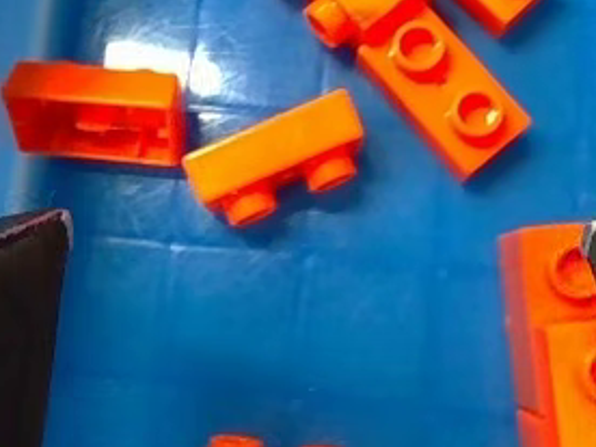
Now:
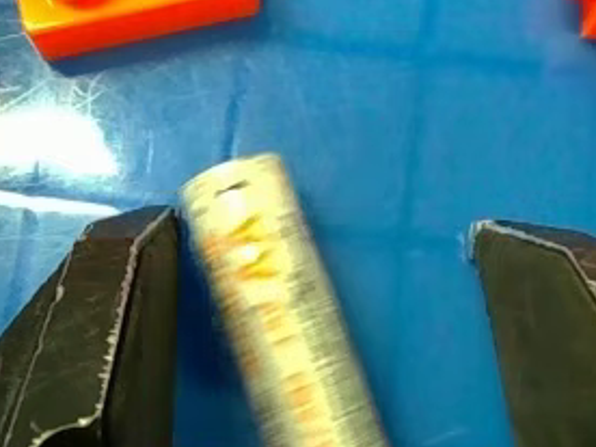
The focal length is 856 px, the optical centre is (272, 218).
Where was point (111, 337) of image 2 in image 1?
on the gripper
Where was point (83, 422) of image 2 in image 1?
on the gripper
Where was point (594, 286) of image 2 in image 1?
on the gripper
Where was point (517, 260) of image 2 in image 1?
on the gripper
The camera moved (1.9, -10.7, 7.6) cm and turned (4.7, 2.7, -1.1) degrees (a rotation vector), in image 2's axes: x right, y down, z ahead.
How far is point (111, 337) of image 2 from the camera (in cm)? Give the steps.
Match in image 1: it moves with the camera, so can't triangulate
Depth by eye ≈ 7.7 cm
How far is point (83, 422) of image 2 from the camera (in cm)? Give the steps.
Match in image 1: it moves with the camera, so can't triangulate
Depth by eye ≈ 6.5 cm
